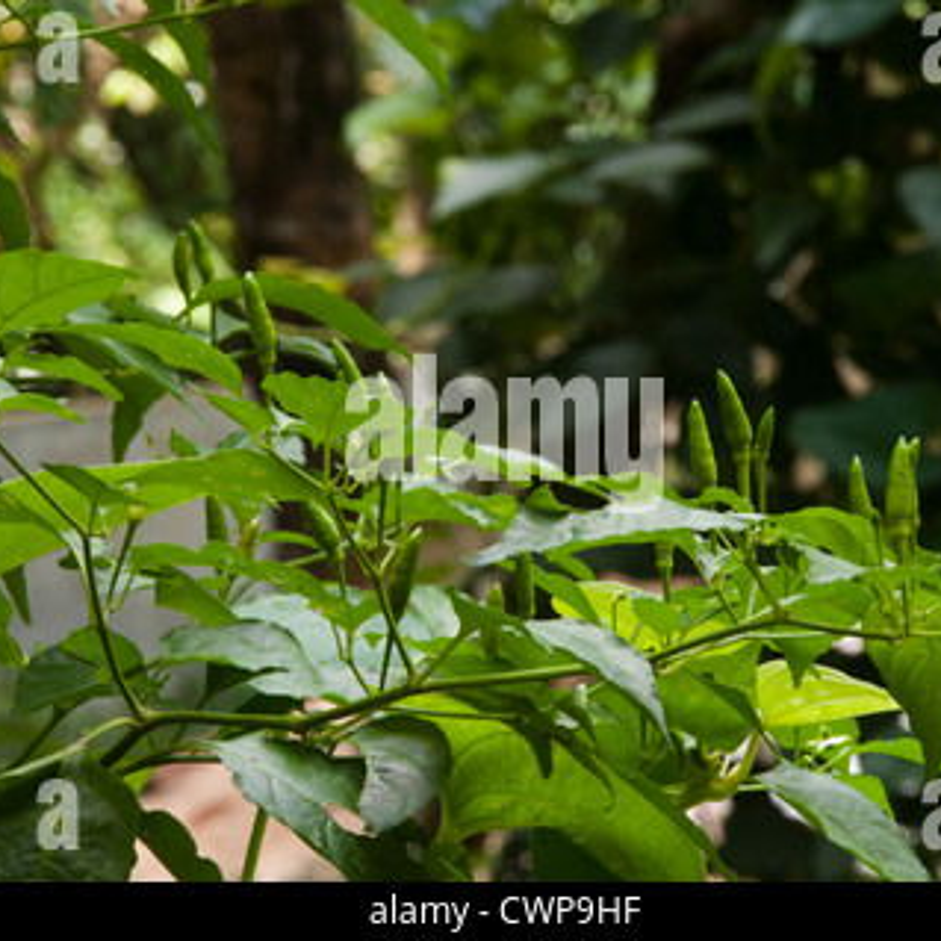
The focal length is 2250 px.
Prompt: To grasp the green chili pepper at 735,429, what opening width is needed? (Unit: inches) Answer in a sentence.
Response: Width-wise, the green chili pepper at 735,429 comes in at 0.2 in.

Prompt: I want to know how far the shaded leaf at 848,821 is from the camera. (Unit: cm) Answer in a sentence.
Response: Along the camera's viewing axis, the shaded leaf at 848,821 is 55.4 cm out.

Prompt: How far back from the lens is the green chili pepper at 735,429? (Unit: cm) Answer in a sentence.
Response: The estimated depth of the green chili pepper at 735,429 from the camera is 54.8 cm.

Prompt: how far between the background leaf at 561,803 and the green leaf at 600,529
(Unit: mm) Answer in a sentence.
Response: The direct distance between the background leaf at 561,803 and the green leaf at 600,529 works out to 96 mm.

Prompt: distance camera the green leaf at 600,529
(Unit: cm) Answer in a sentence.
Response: In this image, the depth of the green leaf at 600,529 is roughly 50.6 cm.

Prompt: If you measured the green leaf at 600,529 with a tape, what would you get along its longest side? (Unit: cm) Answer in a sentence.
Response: The estimated length of the green leaf at 600,529 is 6.4 cm.

